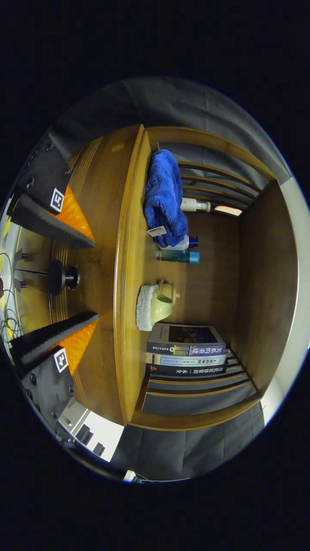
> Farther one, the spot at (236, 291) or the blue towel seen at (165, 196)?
the spot at (236, 291)
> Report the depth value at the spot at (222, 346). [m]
0.310 meters
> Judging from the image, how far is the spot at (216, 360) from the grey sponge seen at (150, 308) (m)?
0.295 meters
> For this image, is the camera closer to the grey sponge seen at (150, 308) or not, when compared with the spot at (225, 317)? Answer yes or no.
yes
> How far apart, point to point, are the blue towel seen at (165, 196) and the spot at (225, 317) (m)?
0.520 meters
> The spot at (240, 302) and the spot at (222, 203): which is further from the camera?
the spot at (240, 302)
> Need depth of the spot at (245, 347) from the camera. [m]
0.333 meters
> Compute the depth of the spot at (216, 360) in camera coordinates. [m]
0.306 meters
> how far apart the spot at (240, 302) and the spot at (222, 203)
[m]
0.388 meters
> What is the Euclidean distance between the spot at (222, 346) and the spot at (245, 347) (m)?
0.161 meters
